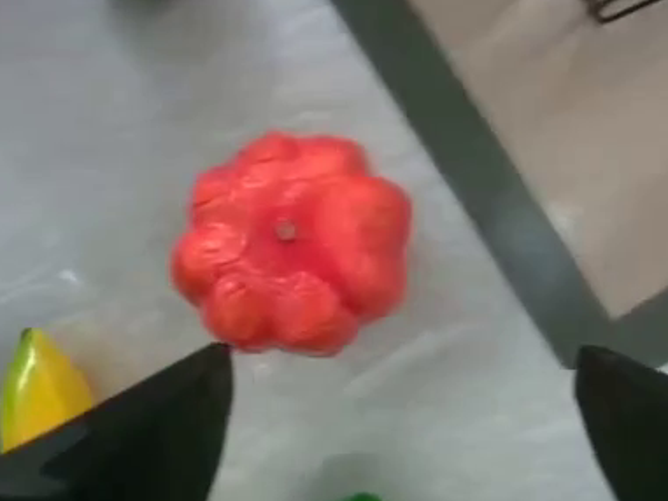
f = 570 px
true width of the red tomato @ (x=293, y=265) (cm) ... 6.8
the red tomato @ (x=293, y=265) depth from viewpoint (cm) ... 16.4
